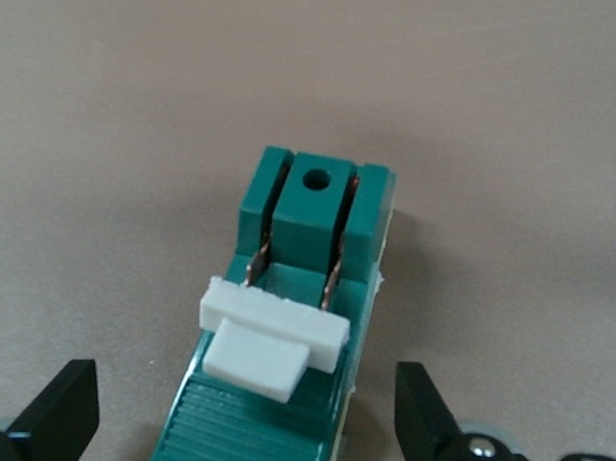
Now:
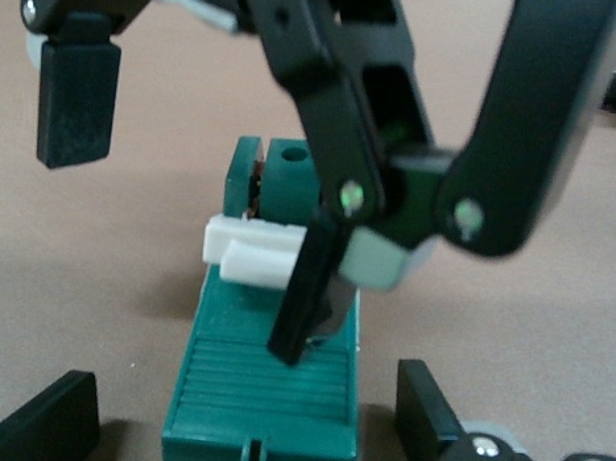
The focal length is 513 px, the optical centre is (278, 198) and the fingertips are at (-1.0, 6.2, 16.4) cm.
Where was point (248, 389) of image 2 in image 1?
[225, 444]
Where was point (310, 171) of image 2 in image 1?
[325, 210]
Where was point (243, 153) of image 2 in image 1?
[265, 170]
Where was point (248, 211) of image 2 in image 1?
[256, 254]
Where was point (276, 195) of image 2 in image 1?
[287, 237]
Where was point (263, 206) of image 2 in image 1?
[274, 245]
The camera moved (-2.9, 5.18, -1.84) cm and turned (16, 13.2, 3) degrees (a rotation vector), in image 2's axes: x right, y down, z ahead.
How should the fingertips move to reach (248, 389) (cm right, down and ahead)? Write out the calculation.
Match in image 1: (225, 444)
Lens distortion: small
Without the rotation = (225, 444) rotated by (-16, -13.2, -3) degrees = (95, 684)
Shift in y = 684 - 389 = 295 px
Pixels from centre = 684 - 198 = 486 px
Depth = (focal length * move down - pixels from centre * move ahead) / shift = (513 * 5.18 - 486 * (-1.84)) / 295 = (2657.34 - (-894.24)) / 295 = 3551.58 / 295 = 12.0 cm
Right of the camera = (x - centre x) * depth / focal length = (248 - 278) * 12.0 / 513 = -0.7 cm
Down from the camera = (y - centre y) * depth / focal length = (389 - 198) * 12.0 / 513 = 4.5 cm
Offset = (right, down, depth) - fingertips = (-0.7, 4.5, 12.0) - (-1.0, 6.2, 16.4) = (0.3, -1.7, -4.4) cm
Between the fingers? no
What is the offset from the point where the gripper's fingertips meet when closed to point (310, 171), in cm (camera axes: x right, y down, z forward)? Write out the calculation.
Match in image 1: (325, 210)
Lens distortion: small
Without the rotation = (325, 210) rotated by (-16, -13.2, -3) degrees = (209, 360)
Shift in y = 360 - 171 = 189 px
Pixels from centre = 360 - 198 = 162 px
Depth = (focal length * move down - pixels from centre * move ahead) / shift = (513 * 5.18 - 162 * (-1.84)) / 189 = (2657.34 - (-298.08)) / 189 = 2955.42 / 189 = 15.6 cm
Right of the camera = (x - centre x) * depth / focal length = (310 - 278) * 15.6 / 513 = 1.0 cm
Down from the camera = (y - centre y) * depth / focal length = (171 - 198) * 15.6 / 513 = -0.8 cm
Offset = (right, down, depth) - fingertips = (1.0, -0.8, 15.6) - (-1.0, 6.2, 16.4) = (2.0, -7.0, -0.8) cm
Between the fingers? no
